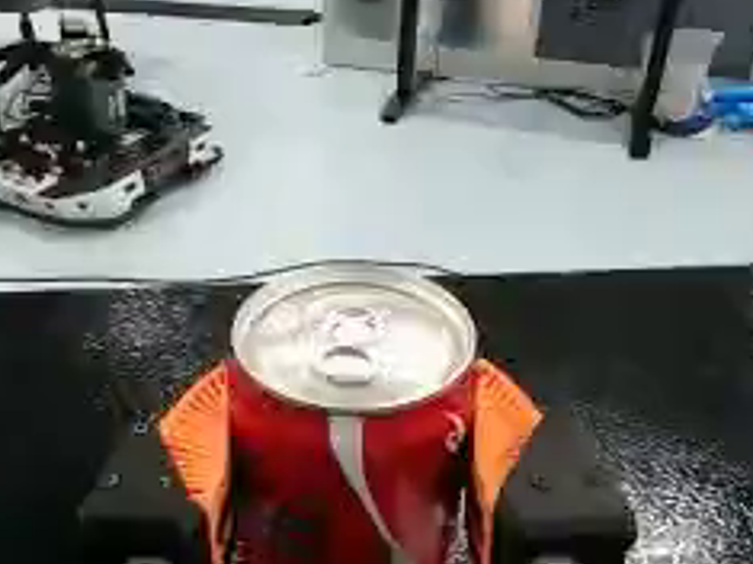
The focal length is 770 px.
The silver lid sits 16 centimeters from the camera.
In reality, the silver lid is 5 centimeters wide.
